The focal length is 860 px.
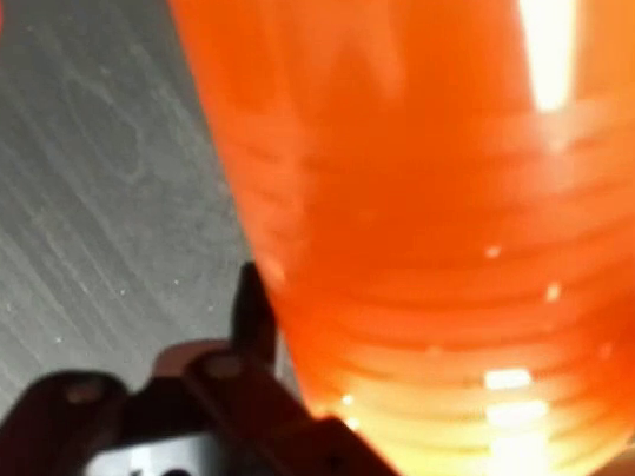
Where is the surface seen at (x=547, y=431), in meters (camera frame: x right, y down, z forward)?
(0.034, 0.029, 0.129)

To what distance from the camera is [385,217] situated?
0.345 ft

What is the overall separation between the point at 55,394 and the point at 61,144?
0.120 metres

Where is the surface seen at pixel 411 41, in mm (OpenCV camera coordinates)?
(9, -20, 88)

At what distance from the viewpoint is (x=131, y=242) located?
24.2cm

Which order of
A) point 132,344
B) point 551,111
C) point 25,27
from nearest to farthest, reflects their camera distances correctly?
point 551,111, point 25,27, point 132,344

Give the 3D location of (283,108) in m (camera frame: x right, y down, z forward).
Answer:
(-0.004, -0.015, 0.101)

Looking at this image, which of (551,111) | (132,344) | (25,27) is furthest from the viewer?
(132,344)

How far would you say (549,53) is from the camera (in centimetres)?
8.8

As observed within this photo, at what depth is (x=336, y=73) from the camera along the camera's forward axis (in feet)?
0.307

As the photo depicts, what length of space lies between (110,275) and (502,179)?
0.570 ft

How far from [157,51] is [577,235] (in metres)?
0.125

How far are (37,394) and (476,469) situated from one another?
2.60 inches

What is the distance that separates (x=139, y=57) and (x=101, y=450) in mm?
120

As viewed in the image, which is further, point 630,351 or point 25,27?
point 25,27

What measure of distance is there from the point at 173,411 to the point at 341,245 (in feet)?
0.110

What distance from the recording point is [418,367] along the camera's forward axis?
0.397 feet

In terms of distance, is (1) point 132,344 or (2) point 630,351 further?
(1) point 132,344

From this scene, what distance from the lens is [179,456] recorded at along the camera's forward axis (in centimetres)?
11.5

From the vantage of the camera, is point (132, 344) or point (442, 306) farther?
point (132, 344)

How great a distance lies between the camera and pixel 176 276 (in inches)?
9.84

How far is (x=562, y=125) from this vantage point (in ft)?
0.311

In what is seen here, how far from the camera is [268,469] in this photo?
0.096m
